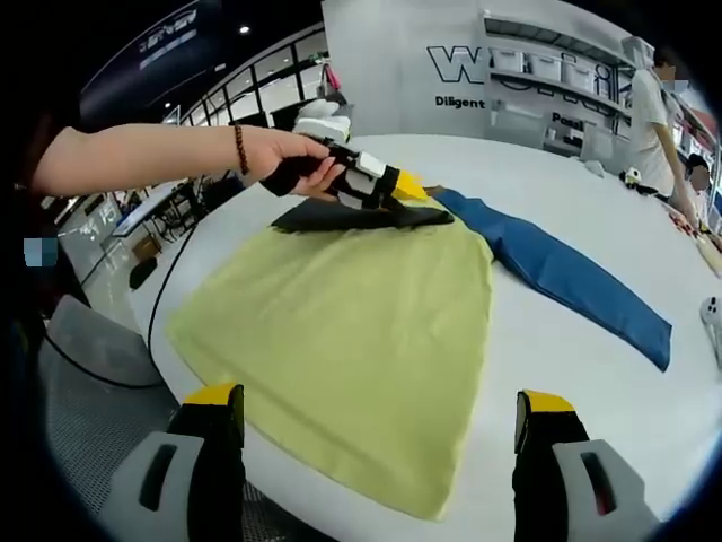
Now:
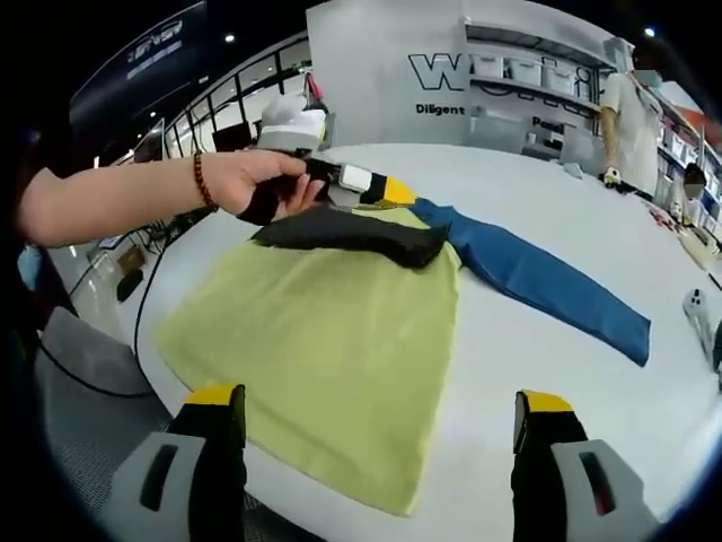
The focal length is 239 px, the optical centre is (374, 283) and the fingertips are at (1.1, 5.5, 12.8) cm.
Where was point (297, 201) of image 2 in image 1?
[318, 177]
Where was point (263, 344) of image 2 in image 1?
[283, 336]
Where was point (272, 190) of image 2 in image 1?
[295, 168]
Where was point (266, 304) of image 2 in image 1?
[287, 292]
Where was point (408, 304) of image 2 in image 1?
[439, 296]
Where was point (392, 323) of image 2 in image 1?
[421, 316]
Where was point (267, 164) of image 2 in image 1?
[296, 144]
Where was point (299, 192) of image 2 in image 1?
[321, 170]
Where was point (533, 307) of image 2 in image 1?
[564, 306]
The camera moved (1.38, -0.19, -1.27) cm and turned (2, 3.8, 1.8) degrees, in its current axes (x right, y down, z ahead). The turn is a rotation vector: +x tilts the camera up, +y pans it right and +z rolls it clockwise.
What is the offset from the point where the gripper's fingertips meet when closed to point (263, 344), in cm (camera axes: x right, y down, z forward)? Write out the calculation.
Same point in image 1: (283, 336)
Lens distortion: small
With the camera's turn undone = (283, 336) rotated by (-2, -3.8, -1.8) degrees = (265, 350)
Parallax in y = 350 − 344 = 6 px, too small to triangulate
Estimated depth ≈ 21.0 cm
Right of the camera ≈ -10.9 cm
Down from the camera ≈ 6.0 cm
From the fingertips = (right, down, depth) − fingertips = (-10.9, 6.0, 21.0) − (1.1, 5.5, 12.8) = (-12.0, 0.5, 8.2) cm
Is that point where the fingertips would close? no
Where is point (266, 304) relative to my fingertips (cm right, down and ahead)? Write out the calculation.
Same point in image 1: (287, 292)
Lens distortion: small
With the camera's turn undone = (287, 292) rotated by (-2, -3.8, -1.8) degrees = (269, 304)
Parallax in x = 269 − 266 = 3 px, too small to triangulate
Estimated depth ≈ 25.3 cm
Right of the camera ≈ -12.4 cm
Down from the camera ≈ 2.4 cm
From the fingertips = (right, down, depth) − fingertips = (-12.4, 2.4, 25.3) − (1.1, 5.5, 12.8) = (-13.5, -3.1, 12.5) cm
Is that point where the fingertips would close? no
